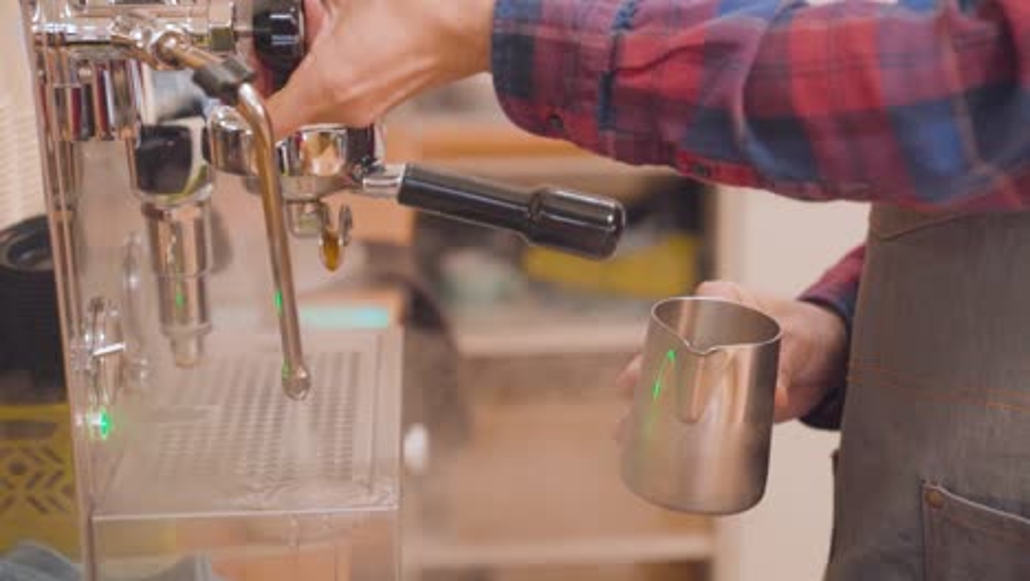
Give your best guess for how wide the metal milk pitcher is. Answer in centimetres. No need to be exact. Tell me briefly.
Around 7 cm across.
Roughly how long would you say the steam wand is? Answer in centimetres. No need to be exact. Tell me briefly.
Looks like 18 cm.
